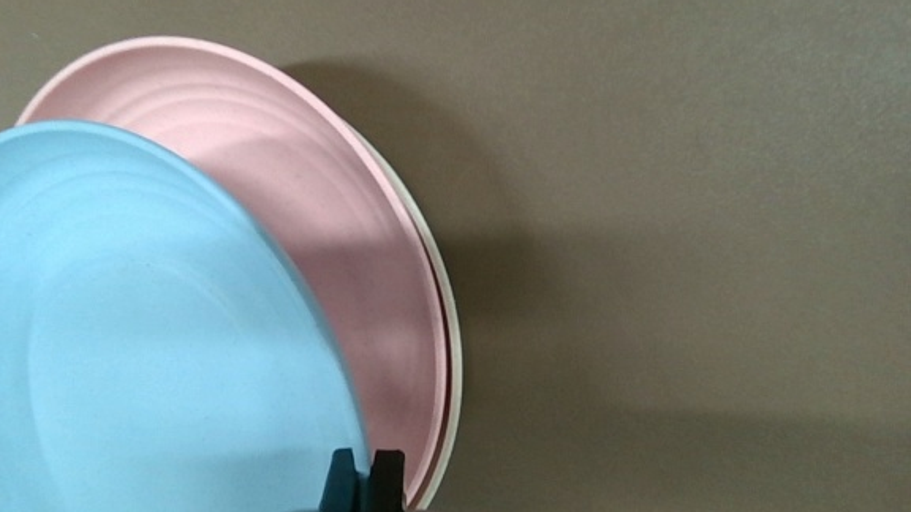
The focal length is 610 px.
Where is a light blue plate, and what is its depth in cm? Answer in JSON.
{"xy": [125, 381], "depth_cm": 19.9}
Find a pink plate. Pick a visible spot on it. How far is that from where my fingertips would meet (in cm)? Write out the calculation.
Where the fingertips would meet: pixel (368, 484), depth ~ 16.4 cm
Pink plate: pixel (220, 108), depth ~ 21.3 cm
Forward = object depth - fingertip depth = 21.3 - 16.4 = 4.9 cm
Right of the fingertips ~ -5.5 cm
Down from the fingertips ~ -11.3 cm
Total distance = sqrt(forward**2 + right**2 + down**2) = sqrt(4.9**2 + (-5.5)**2 + (-11.3)**2) = 13.5 cm
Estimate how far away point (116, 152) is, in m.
0.167
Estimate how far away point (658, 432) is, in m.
0.202
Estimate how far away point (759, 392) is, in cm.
18.9
